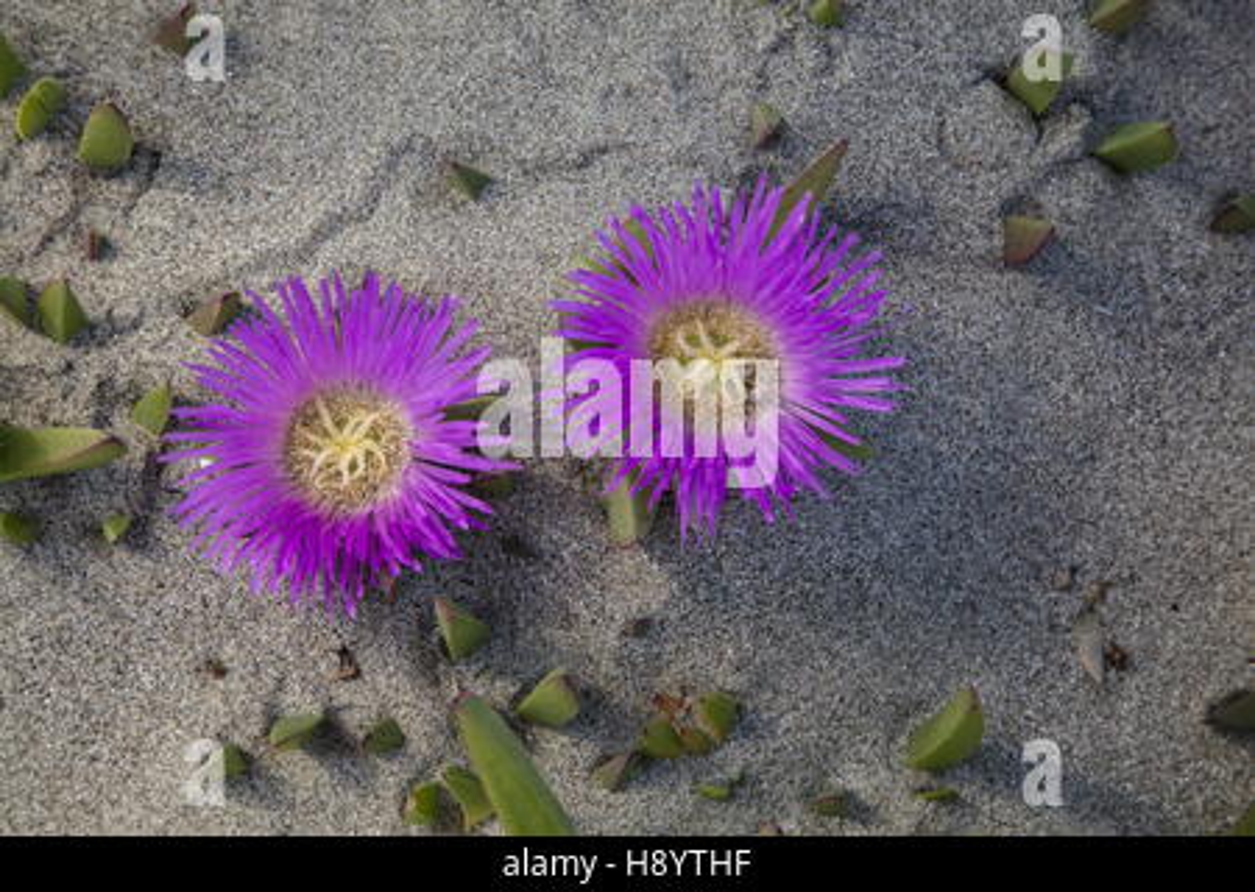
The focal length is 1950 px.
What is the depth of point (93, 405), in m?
0.505
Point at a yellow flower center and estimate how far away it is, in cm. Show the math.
Location: (347, 450)
Edge pixels: (291, 478), (402, 416)
Span in pixels = sqrt((402 - 291)^2 + (478 - 416)^2) = 127 px
Actual span: about 3.1 cm
Distance from the camera = focal length * actual span / span in pixels = 1950 * 3.1 / 127 = 47.6 cm
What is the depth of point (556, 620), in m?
0.500
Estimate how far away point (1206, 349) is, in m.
0.512
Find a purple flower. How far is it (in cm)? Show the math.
Location: (723, 319)
Edge pixels: (623, 221), (857, 469)
Span in pixels = sqrt((857 - 623)^2 + (469 - 221)^2) = 341 px
Actual span: about 8.2 cm
Distance from the camera = focal length * actual span / span in pixels = 1950 * 8.2 / 341 = 46.9 cm
